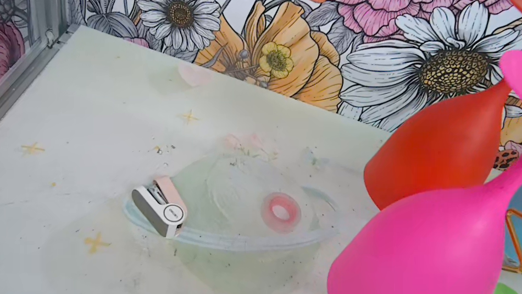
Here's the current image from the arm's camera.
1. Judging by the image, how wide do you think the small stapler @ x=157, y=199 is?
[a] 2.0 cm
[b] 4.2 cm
b
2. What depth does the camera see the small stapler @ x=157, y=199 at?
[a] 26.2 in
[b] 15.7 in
b
